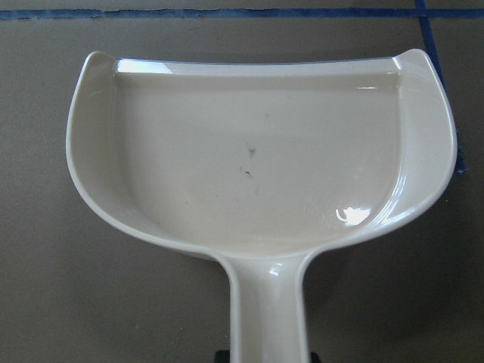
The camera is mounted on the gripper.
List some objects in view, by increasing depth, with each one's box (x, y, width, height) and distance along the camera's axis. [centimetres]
blue tape: [414, 0, 53, 174], 32.4 cm
blue tape: [0, 0, 484, 20], 32.8 cm

